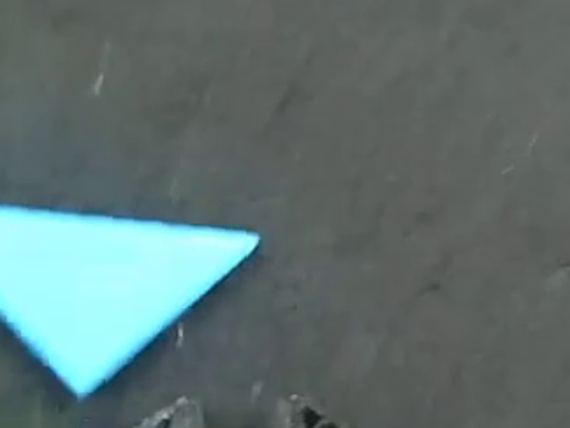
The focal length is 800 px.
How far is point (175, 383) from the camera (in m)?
0.13
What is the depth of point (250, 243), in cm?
12.8
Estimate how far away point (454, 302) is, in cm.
14.2
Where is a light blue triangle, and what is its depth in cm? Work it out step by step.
Location: (85, 284)
Opposite edges: (65, 383), (82, 215)
Apparent size = √((82 − 65)² + (383 − 215)²) = 169 px
Actual size ≈ 2.6 cm
Distance = focal length × actual size / apparent size = 800 × 2.6 / 169 = 12.3 cm
